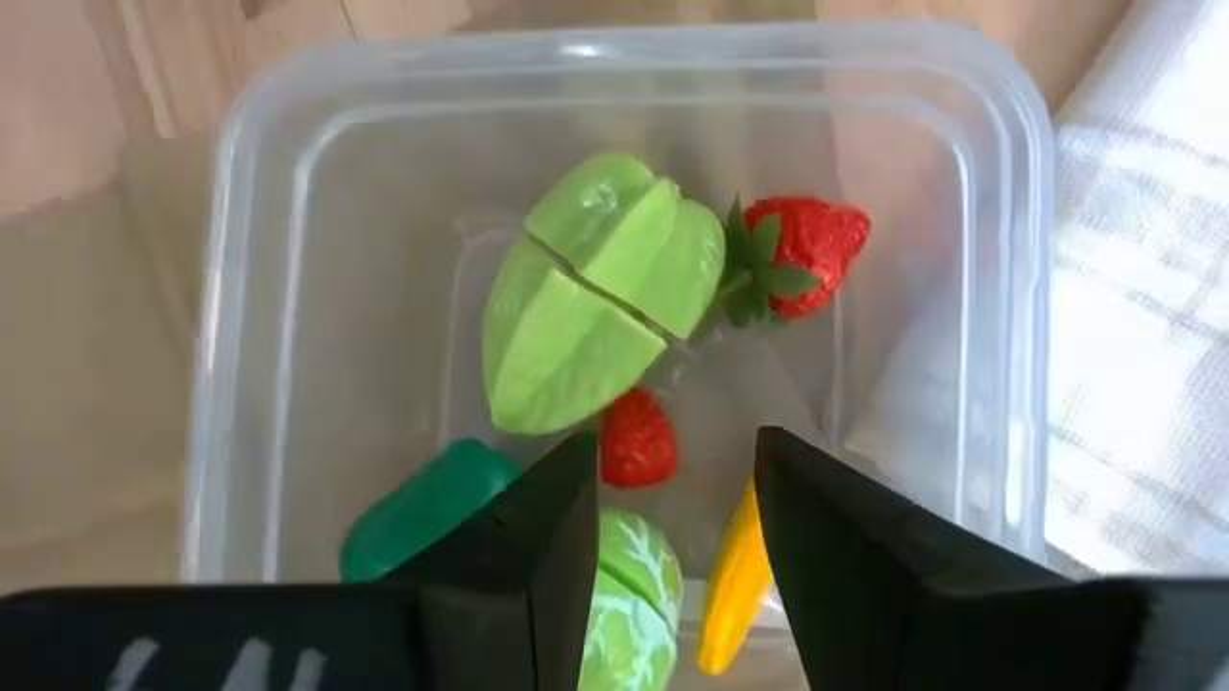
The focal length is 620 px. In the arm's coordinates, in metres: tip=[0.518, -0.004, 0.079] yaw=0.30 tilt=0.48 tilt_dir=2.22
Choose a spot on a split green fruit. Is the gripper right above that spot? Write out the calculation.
Split green fruit: pixel (598, 288)
Going straight down, the gripper lands at: (707, 434)
Error right in the picture ≈ -0.024 m
Error up in the picture ≈ 0.036 m
Picture right, in the arm's axes = (cos(yaw), sin(yaw)) = (cos(0.30), sin(0.30)) = (0.955, 0.296)
Picture up, in the arm's axes = (-sin(yaw), cos(yaw)) = (-0.296, 0.955)
Move = error right * picture right + error up * picture up = -0.024 * (0.955, 0.296) + 0.036 * (-0.296, 0.955) = (-0.034, 0.027) m
Target = tip + move = (0.518, -0.004) + (-0.034, 0.027) = (0.484, 0.023) m
Distance to move = sqrt((-0.034)^2 + 0.027^2) = 0.043 m
Lined up (within 0.02 m)? 0.043 >= 0.02, so no
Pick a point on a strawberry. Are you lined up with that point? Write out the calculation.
Strawberry: pixel (807, 242)
Going straight down, the gripper lands at: (707, 434)
Error right in the picture ≈ 0.026 m
Error up in the picture ≈ 0.047 m
Picture right, in the arm's axes = (cos(yaw), sin(yaw)) = (cos(0.30), sin(0.30)) = (0.955, 0.296)
Picture up, in the arm's axes = (-sin(yaw), cos(yaw)) = (-0.296, 0.955)
Move = error right * picture right + error up * picture up = 0.026 * (0.955, 0.296) + 0.047 * (-0.296, 0.955) = (0.011, 0.053) m
Target = tip + move = (0.518, -0.004) + (0.011, 0.053) = (0.529, 0.049) m
Distance to move = sqrt(0.011^2 + 0.053^2) = 0.054 m
Lined up (within 0.02 m)? 0.054 >= 0.02, so no
